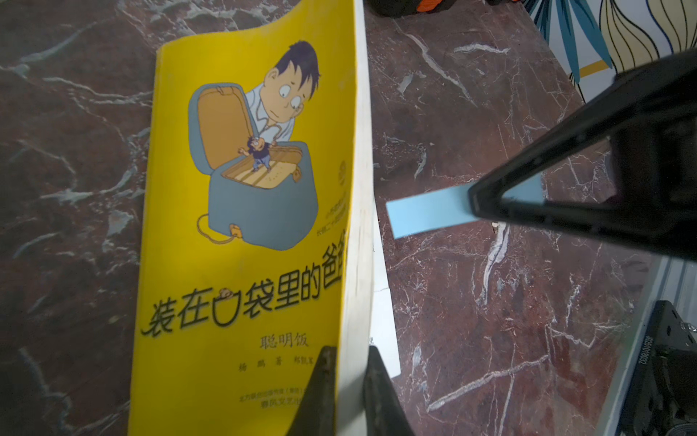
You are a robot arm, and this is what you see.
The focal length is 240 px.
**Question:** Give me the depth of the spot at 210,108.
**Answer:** 143 mm

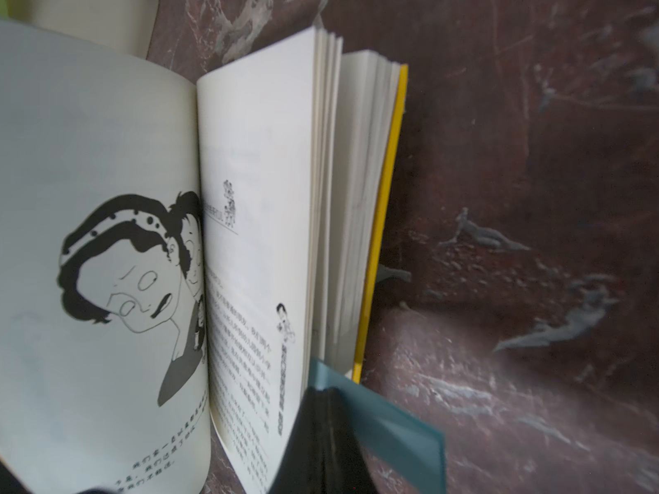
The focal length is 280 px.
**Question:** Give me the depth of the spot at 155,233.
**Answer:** 121 mm

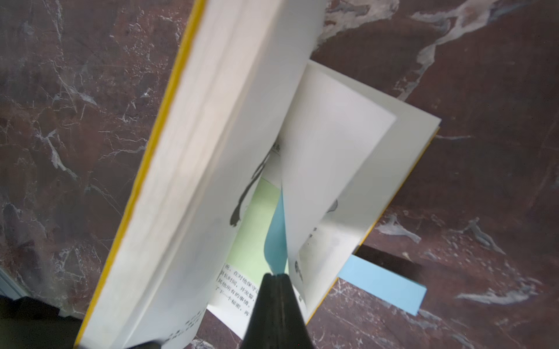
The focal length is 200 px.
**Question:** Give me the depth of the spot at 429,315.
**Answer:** 130 mm

